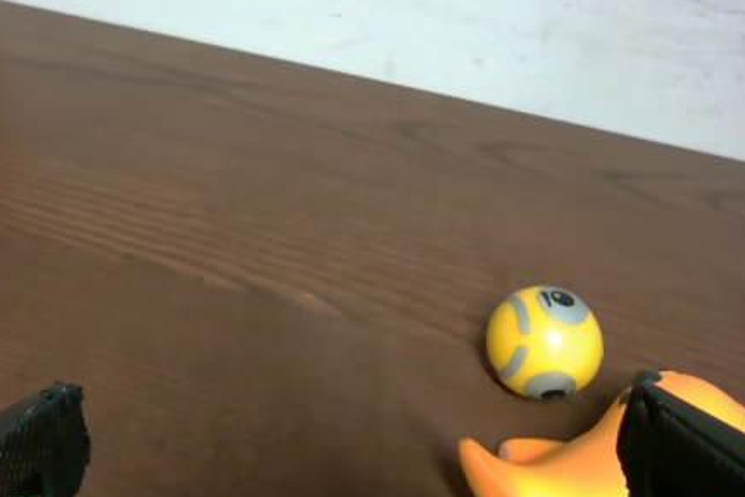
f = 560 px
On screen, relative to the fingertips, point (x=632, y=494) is lower.
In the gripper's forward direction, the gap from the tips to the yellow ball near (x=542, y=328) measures 15.1cm.
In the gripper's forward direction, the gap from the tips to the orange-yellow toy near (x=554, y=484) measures 6.9cm.
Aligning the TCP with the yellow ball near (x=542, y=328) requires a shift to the right.
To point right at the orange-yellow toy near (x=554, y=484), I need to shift 7.7cm right and 10.4cm down.
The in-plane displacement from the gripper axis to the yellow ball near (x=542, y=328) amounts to 9.7cm right and 9.7cm down.
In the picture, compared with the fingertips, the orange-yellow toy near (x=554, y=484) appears lower.
